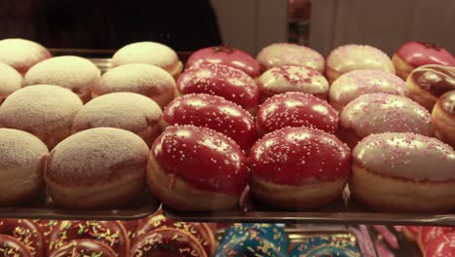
In reality, the doughnut @ x=96, y=168 is 88 millimetres wide.
The picture puts the doughnut @ x=96, y=168 at a depth of 656 millimetres.
